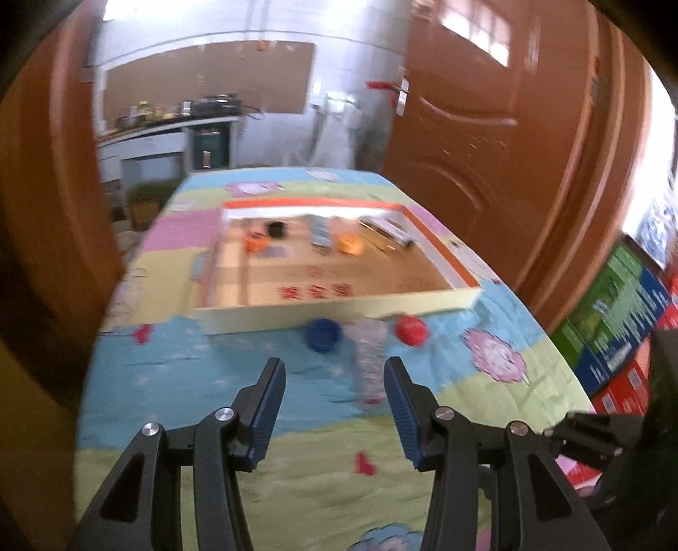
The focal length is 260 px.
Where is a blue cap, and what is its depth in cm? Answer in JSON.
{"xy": [323, 334], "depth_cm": 22.1}
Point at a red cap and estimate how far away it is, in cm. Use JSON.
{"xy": [411, 330], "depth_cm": 23.5}
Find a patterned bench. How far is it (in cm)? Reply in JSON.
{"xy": [169, 372], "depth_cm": 17.3}
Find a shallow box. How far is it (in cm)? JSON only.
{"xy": [432, 249], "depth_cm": 35.7}
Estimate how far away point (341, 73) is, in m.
1.54
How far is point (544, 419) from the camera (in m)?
0.18
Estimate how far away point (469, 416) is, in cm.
18.3
